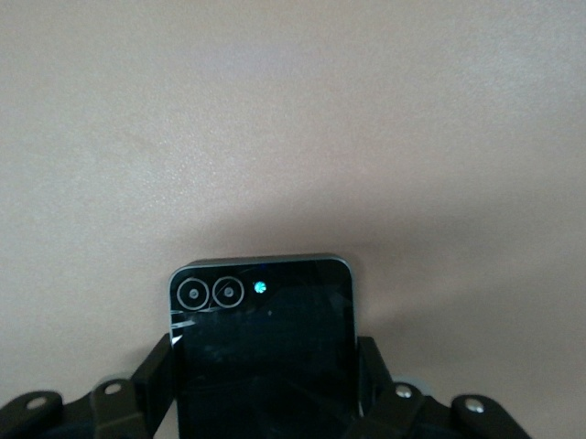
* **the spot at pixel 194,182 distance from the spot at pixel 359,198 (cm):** 7.1
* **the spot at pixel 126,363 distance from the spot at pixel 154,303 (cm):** 2.9
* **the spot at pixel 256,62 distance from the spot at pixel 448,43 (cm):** 8.3
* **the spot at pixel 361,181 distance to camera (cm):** 15.3
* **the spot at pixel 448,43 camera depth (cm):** 15.2
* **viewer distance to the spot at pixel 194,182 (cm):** 15.0
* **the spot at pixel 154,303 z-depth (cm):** 15.1
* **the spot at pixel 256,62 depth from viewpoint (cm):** 14.9
